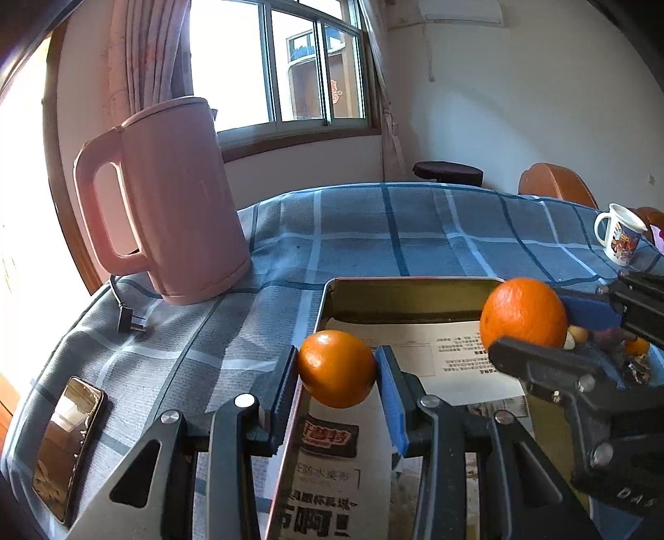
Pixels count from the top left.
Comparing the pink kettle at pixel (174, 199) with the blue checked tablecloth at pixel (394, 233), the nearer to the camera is the pink kettle.
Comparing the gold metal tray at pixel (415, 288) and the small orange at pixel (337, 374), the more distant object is the gold metal tray.
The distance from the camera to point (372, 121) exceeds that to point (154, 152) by 1796 mm.
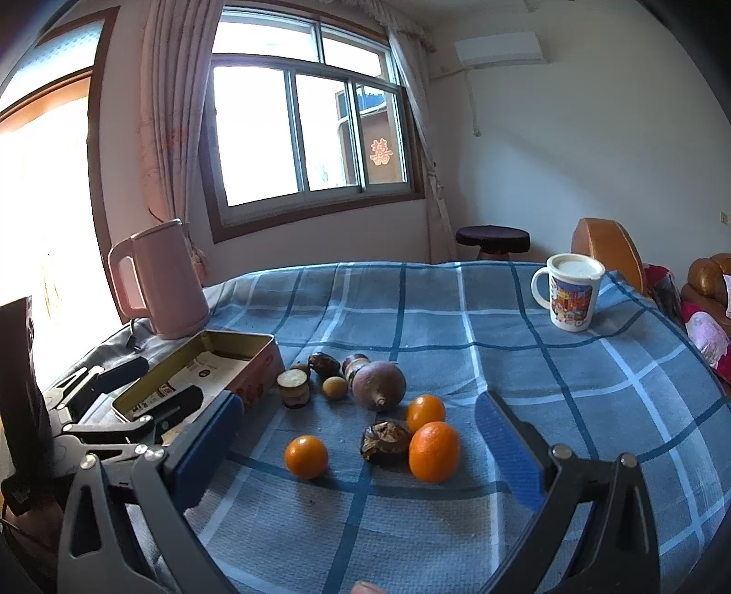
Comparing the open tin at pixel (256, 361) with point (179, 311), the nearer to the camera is the open tin at pixel (256, 361).
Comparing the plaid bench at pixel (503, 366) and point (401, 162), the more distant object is point (401, 162).
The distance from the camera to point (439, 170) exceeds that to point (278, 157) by 994 mm.
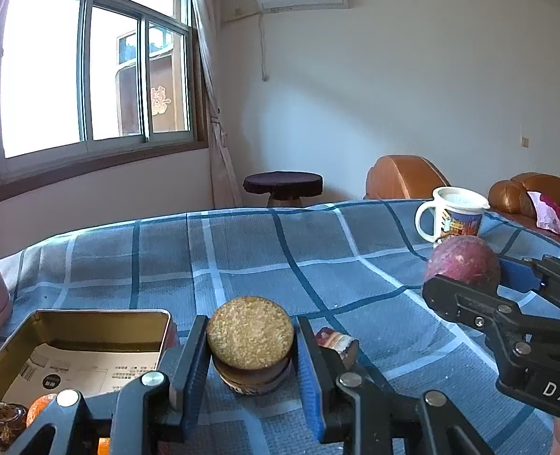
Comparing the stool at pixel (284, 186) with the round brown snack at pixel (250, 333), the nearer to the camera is the round brown snack.
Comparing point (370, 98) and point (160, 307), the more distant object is point (370, 98).
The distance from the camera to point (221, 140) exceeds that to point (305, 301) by 2082 mm.
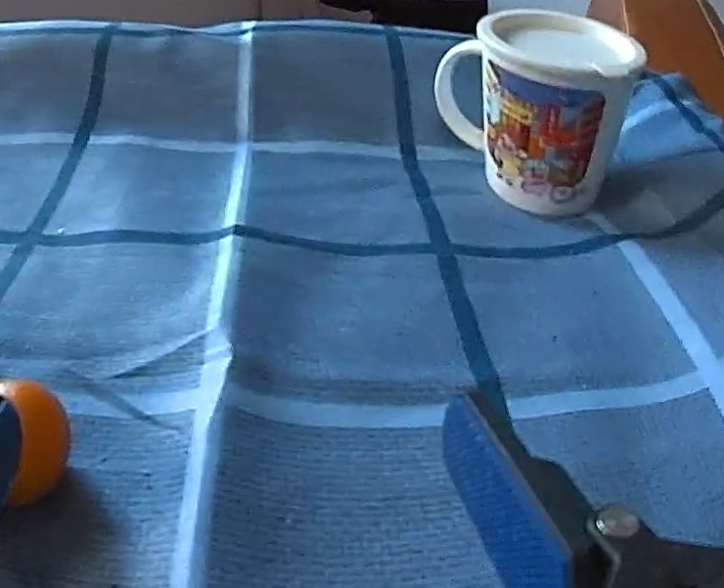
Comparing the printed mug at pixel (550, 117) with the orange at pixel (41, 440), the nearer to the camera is the orange.
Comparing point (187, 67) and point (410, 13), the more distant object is point (410, 13).
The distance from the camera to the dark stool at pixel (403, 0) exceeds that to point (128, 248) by 1580 mm.
